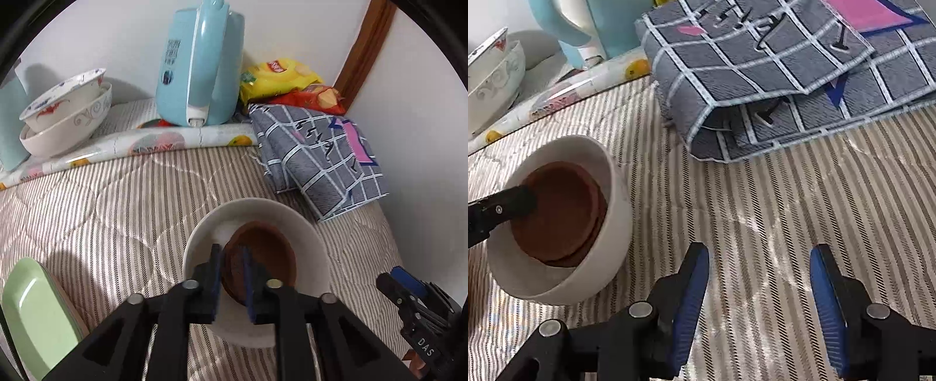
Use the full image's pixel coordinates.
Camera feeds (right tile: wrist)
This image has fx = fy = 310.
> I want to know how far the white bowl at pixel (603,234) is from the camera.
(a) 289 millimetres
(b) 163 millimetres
b
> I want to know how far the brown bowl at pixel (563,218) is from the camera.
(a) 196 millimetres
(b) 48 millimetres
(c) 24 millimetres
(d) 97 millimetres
a
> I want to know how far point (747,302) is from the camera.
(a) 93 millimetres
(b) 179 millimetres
b
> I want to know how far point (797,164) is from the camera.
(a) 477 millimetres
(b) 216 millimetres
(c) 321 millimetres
b
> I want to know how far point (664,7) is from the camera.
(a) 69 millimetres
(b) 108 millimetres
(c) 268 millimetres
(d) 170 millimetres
c
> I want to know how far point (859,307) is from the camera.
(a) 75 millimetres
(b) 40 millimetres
a
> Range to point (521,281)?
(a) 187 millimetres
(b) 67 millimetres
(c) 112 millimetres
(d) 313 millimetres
a
